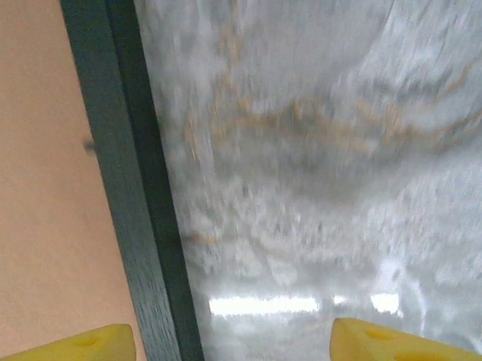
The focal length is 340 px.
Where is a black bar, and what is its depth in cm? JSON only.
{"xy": [103, 29], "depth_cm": 12.4}
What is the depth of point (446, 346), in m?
0.072
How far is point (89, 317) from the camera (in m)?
0.193
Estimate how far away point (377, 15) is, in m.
0.126
